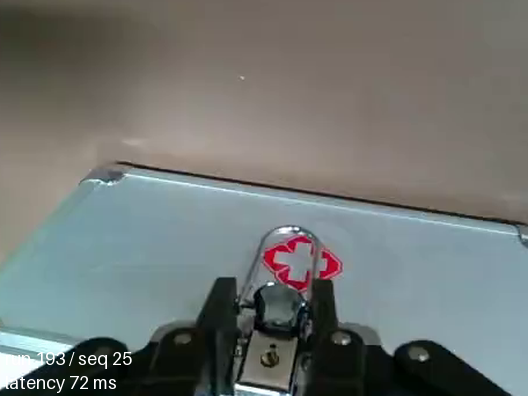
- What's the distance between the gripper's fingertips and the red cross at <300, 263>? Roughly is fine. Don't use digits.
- three centimetres
